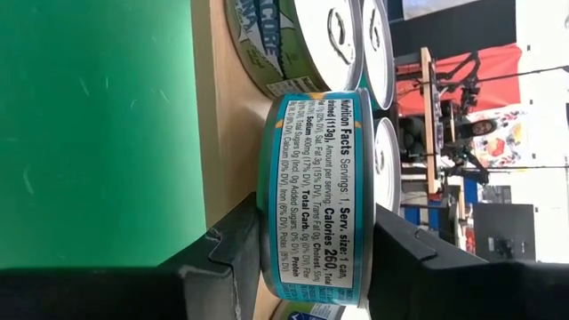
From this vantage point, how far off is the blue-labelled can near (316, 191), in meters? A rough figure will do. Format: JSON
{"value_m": 0.08}
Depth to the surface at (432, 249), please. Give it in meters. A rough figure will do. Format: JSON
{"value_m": 0.06}
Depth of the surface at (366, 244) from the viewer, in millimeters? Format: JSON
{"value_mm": 79}
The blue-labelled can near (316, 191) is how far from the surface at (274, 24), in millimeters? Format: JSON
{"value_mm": 68}
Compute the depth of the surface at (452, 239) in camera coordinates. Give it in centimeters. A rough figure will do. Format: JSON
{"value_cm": 252}
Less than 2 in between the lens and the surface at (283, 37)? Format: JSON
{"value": false}
